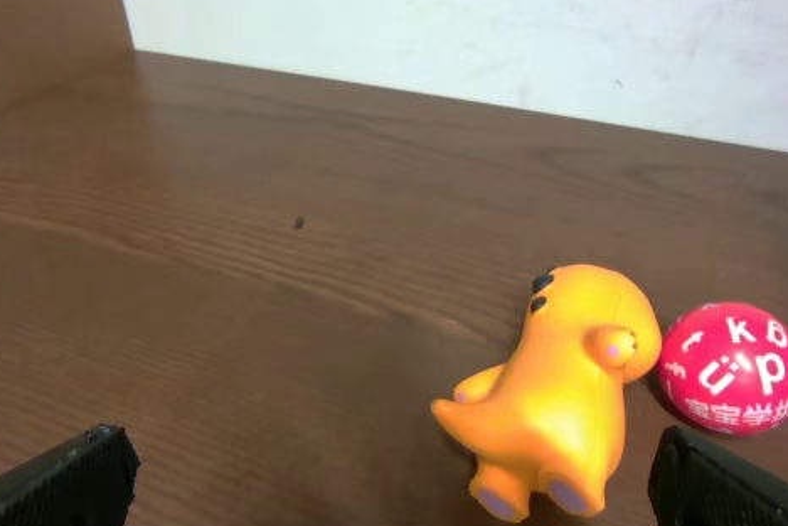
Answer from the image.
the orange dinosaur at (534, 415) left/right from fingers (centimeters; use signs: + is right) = +5.8
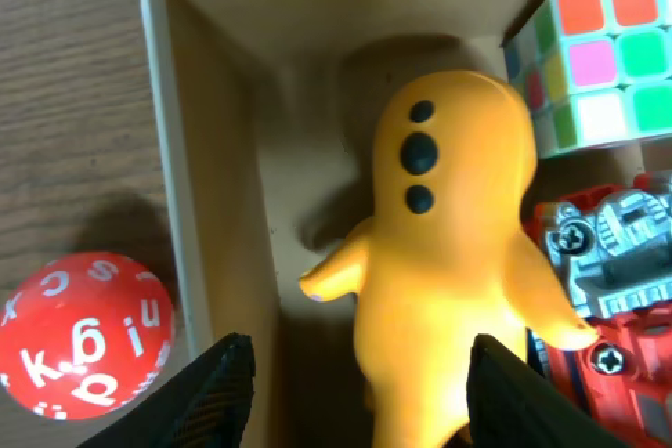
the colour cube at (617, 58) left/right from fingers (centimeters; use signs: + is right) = +9.2
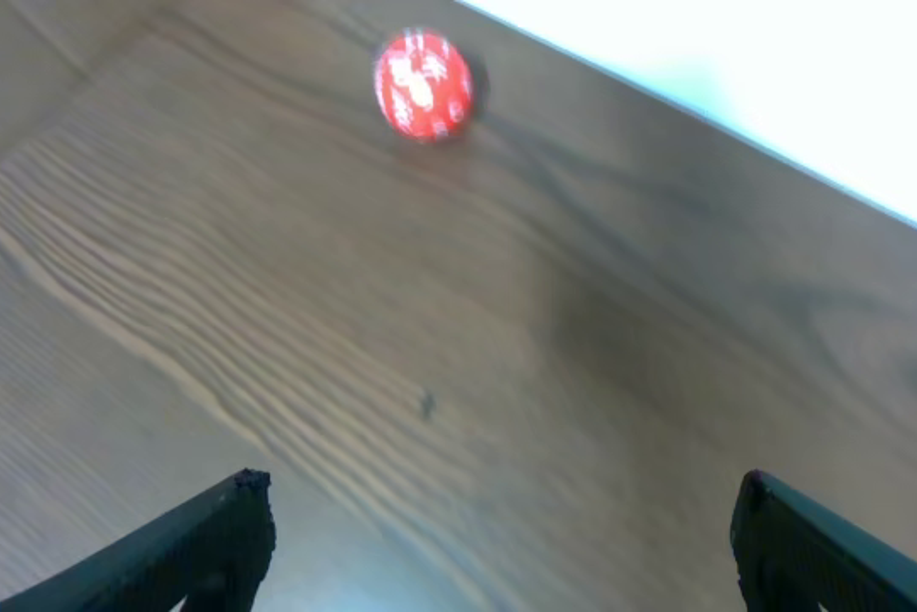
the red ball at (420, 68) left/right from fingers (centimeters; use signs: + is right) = -5.0
